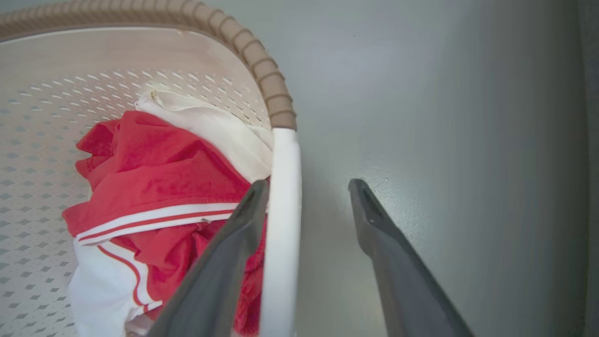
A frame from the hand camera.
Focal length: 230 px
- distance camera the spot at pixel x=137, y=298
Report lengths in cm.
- 17.6 cm
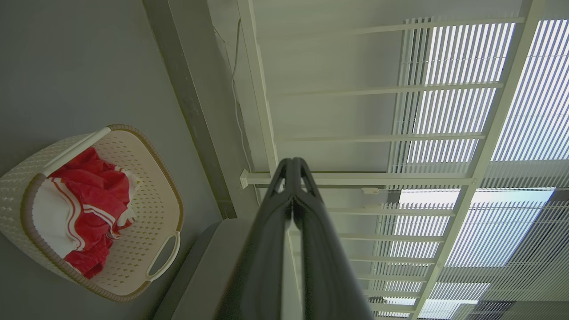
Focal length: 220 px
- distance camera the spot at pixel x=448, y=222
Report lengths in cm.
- 101.9 cm
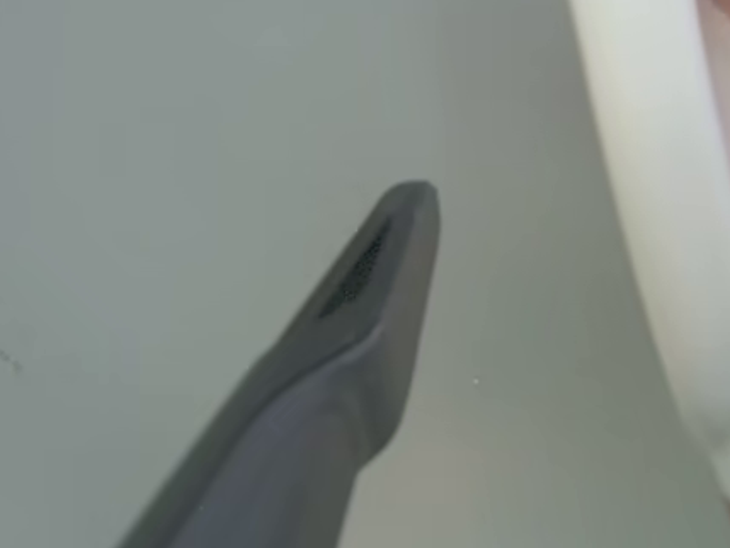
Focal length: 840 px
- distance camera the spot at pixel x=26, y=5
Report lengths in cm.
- 25.3 cm
